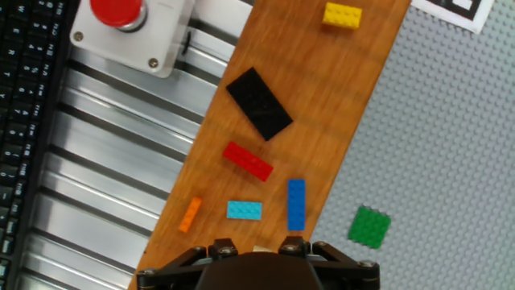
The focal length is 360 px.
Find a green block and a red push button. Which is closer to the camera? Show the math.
Green block: at (367, 233), depth ≈ 35.0 cm
Red push button: at (121, 17), depth ≈ 24.1 cm
Compare the depths: 24.1 < 35.0
Closer: red push button
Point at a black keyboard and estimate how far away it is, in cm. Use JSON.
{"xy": [36, 20], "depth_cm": 30.2}
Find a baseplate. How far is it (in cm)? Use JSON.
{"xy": [426, 170], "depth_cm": 35.0}
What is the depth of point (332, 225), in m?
0.35
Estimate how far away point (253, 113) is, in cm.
33.7
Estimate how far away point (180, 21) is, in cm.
27.7
